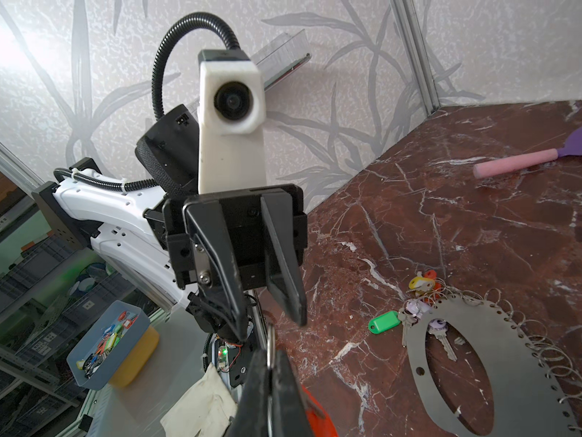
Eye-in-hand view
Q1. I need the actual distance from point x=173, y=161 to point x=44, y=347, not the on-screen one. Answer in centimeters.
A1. About 271.0 centimeters apart.

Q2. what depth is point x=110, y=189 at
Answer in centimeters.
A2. 32.2 centimeters, roughly.

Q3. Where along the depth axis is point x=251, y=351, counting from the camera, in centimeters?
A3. It's 46.1 centimeters away.

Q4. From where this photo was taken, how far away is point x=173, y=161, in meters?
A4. Estimated at 0.211 meters.

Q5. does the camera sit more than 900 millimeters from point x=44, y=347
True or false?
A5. true

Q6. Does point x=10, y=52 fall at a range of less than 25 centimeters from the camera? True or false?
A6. false

